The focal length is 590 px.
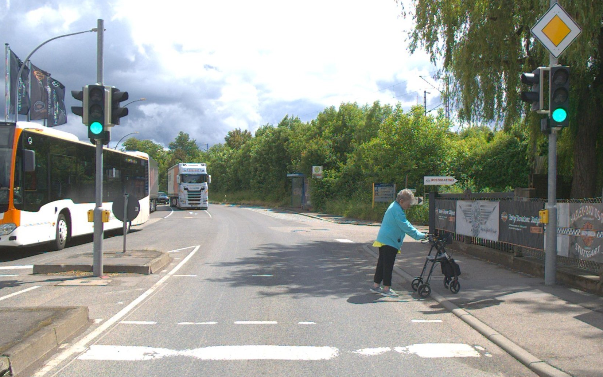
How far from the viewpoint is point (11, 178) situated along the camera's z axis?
13768 millimetres

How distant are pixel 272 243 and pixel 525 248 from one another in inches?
321

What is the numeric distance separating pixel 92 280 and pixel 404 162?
2709 cm

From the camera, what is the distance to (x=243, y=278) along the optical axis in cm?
1044

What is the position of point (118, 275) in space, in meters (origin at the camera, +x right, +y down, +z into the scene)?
(-3.21, 1.46, 10.41)

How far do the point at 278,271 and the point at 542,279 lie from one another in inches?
184

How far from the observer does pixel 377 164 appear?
4145 cm

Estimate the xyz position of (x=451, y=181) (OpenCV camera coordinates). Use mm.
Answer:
(8511, -356, 33328)

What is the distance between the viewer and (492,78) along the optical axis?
19252mm

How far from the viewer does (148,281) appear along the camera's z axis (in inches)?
390

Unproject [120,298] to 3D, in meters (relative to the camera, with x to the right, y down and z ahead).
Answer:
(-2.56, 1.48, 8.37)

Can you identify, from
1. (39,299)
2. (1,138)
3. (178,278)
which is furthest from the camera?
(1,138)

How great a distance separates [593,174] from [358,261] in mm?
11495

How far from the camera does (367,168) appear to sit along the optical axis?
40179 millimetres

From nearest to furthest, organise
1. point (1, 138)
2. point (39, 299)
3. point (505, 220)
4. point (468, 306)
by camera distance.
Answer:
point (468, 306) → point (39, 299) → point (505, 220) → point (1, 138)

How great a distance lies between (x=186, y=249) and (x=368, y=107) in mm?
36740

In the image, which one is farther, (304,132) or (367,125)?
(304,132)

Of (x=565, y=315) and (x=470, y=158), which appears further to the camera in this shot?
(x=470, y=158)

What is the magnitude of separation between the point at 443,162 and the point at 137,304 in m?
30.4

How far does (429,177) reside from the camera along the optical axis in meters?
33.5

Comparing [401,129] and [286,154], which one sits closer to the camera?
[401,129]

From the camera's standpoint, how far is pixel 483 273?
34.4 feet

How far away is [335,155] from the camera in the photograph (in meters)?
47.2
